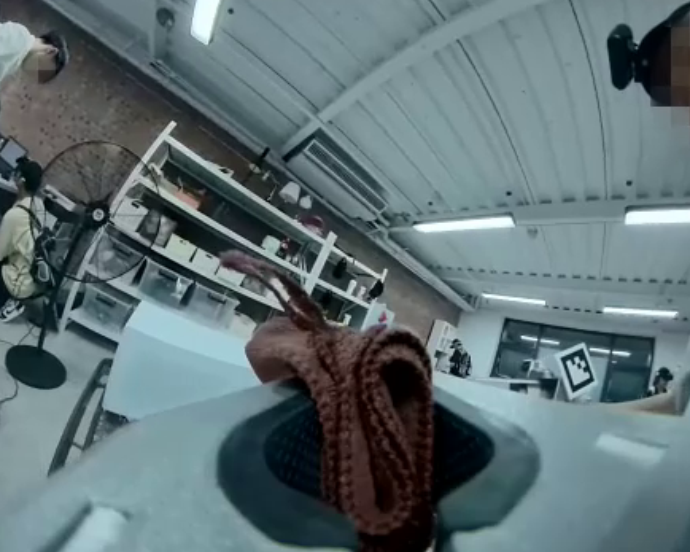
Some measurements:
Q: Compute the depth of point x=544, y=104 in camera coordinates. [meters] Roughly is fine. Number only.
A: 1.04
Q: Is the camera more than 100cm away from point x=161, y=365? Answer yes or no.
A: No
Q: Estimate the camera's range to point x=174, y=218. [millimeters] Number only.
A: 2267
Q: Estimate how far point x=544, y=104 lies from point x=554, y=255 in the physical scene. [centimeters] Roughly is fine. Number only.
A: 234
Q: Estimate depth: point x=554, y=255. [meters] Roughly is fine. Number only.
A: 2.56
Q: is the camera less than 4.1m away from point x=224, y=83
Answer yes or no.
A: Yes
